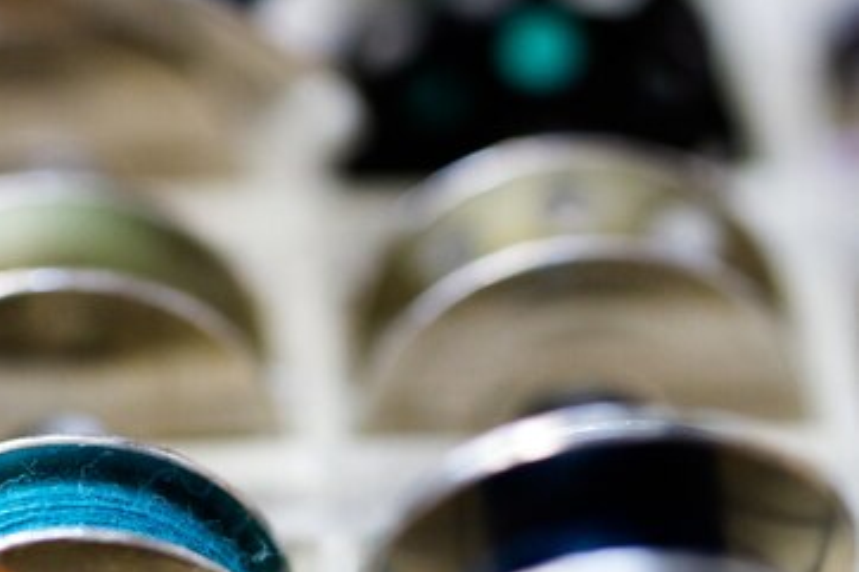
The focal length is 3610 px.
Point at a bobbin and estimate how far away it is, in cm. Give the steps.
Location: (601, 511)
Endpoints: (378, 544), (829, 487)
Size in the image = √((829 − 378)² + (544 − 487)²) = 455 px
Physical size ≈ 2.0 cm
Distance = focal length × physical size / size in the image = 3610 × 2.0 / 455 = 15.9 cm
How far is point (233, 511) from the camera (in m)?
0.164
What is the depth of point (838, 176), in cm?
20.9
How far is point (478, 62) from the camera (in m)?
0.206
